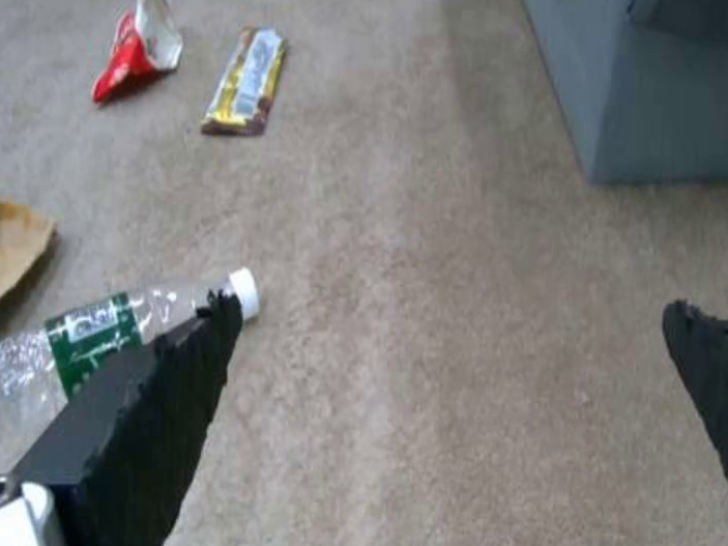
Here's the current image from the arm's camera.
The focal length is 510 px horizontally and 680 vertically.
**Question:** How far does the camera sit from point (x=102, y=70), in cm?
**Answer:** 74.5 centimeters.

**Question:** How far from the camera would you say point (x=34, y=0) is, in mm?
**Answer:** 902 millimeters.

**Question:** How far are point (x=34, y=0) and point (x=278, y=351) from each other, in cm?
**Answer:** 76.5 centimeters.

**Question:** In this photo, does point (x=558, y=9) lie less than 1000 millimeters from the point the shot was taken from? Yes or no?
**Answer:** Yes.

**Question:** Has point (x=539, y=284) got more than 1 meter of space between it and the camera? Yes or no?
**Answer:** No.

